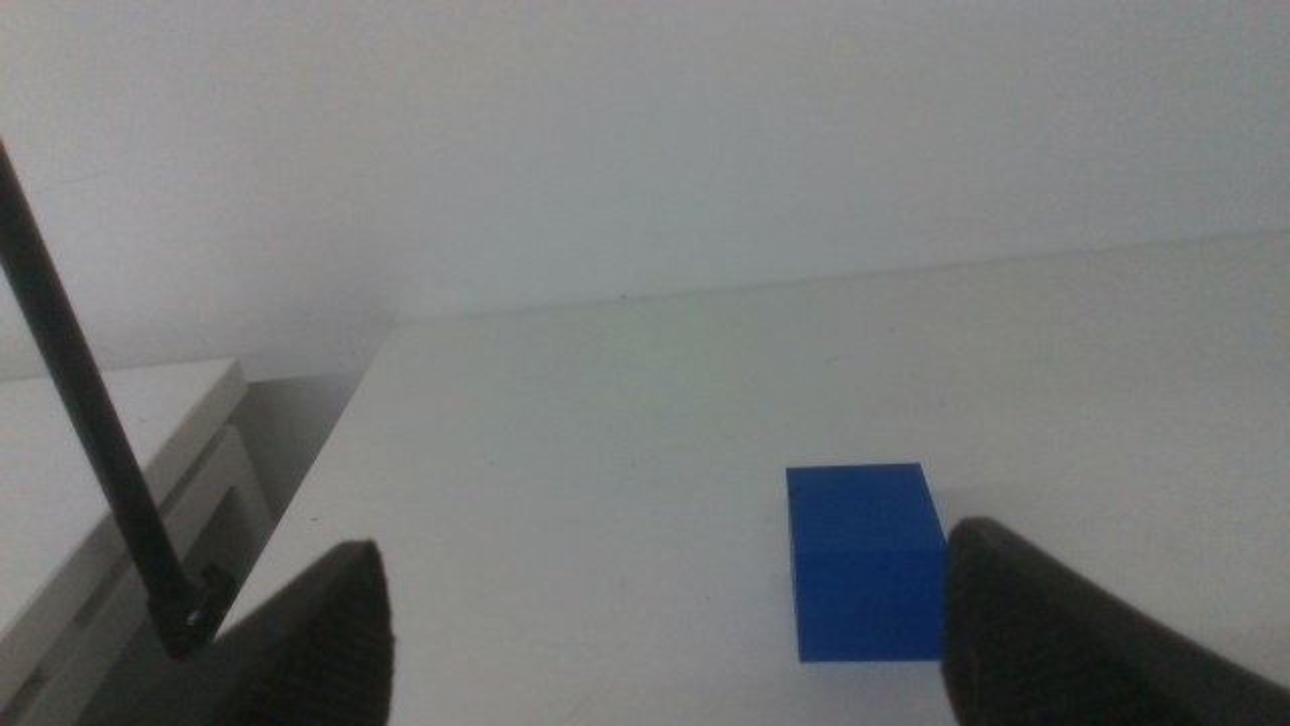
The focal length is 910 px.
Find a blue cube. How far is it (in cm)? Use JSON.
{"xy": [865, 561], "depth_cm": 30.5}
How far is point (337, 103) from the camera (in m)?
0.591
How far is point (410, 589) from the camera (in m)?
0.402
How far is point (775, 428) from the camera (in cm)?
48.0
